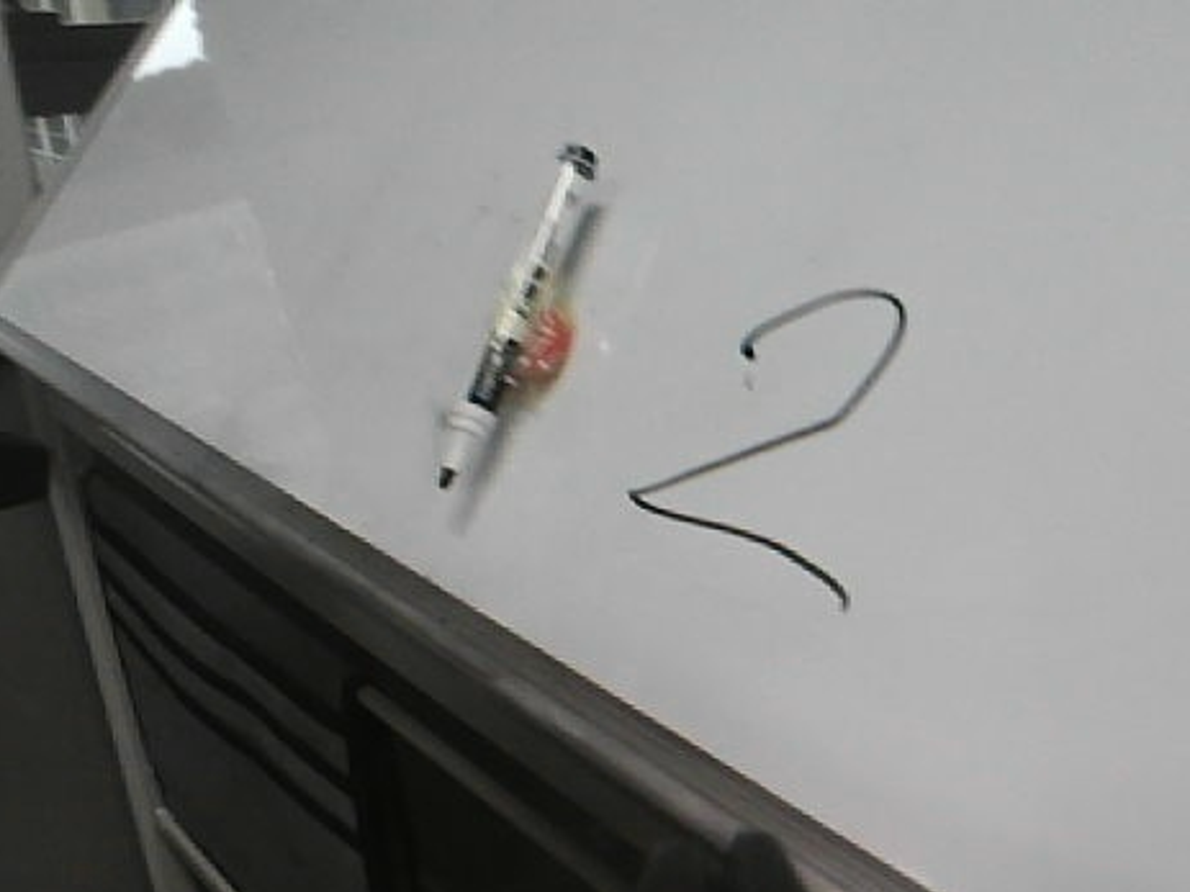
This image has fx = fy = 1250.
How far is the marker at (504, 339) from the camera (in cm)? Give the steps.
Real size ≈ 13.6 cm
Edges: (441, 487), (588, 147)
Size in pixels = √((588 - 441)² + (487 - 147)²) = 370 px
Depth = focal length × real size / size in pixels = 1250 × 13.6 / 370 = 45.9 cm
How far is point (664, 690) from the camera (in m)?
0.372
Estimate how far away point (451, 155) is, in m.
0.559
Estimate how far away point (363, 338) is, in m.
0.549
